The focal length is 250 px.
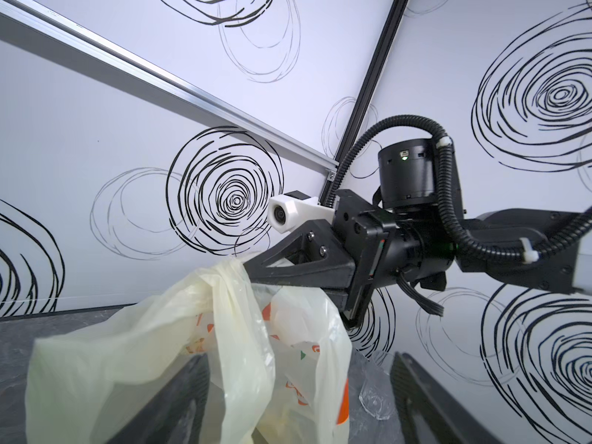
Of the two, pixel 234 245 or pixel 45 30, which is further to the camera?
pixel 234 245

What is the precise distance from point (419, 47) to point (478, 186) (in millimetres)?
415

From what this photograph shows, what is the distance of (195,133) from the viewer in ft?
1.731

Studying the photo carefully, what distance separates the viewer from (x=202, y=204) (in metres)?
0.594

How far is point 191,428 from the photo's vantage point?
80 mm

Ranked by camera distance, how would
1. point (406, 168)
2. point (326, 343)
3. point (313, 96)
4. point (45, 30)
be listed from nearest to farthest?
point (326, 343) → point (406, 168) → point (45, 30) → point (313, 96)

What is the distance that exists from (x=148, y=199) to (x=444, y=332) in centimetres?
71.8

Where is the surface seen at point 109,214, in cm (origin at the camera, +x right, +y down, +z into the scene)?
(-35.7, -1.2, 48.0)

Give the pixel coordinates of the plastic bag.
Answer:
[130, 357]

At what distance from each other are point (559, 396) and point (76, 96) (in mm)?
958

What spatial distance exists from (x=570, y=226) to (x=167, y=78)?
537 millimetres

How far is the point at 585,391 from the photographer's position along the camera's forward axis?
422mm

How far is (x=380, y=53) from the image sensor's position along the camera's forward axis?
756 mm

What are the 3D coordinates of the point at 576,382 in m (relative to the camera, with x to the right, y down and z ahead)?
(0.500, 0.267, 0.429)

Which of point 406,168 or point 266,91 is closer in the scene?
point 406,168

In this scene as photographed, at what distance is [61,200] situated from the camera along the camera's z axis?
0.427 m

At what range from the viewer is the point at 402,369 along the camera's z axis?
0.278 ft

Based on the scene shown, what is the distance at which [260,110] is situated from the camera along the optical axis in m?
0.593
